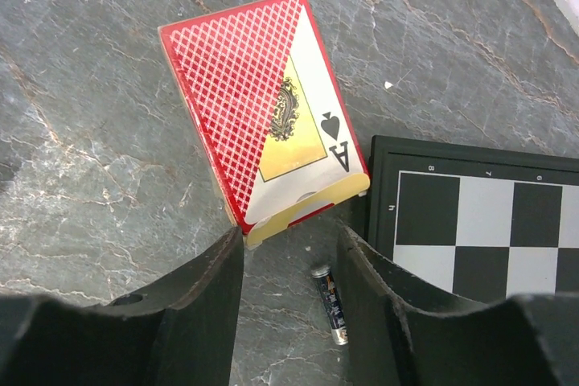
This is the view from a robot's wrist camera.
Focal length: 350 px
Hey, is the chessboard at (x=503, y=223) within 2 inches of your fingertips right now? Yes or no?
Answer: no
